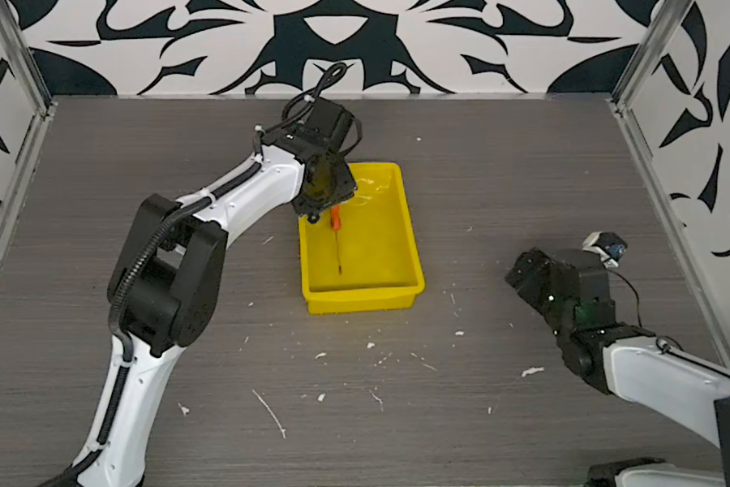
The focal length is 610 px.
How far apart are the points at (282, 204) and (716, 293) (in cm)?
78.0
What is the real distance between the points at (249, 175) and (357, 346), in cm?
38.1
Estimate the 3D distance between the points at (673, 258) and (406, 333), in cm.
47.2
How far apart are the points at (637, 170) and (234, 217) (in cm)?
88.6
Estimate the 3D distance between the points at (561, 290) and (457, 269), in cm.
26.8
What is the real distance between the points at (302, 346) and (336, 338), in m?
0.052
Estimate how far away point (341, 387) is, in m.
0.870
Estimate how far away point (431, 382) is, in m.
0.883
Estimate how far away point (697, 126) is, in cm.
105.4
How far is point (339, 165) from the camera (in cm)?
93.2
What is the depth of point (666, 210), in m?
1.125
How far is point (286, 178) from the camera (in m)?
0.715
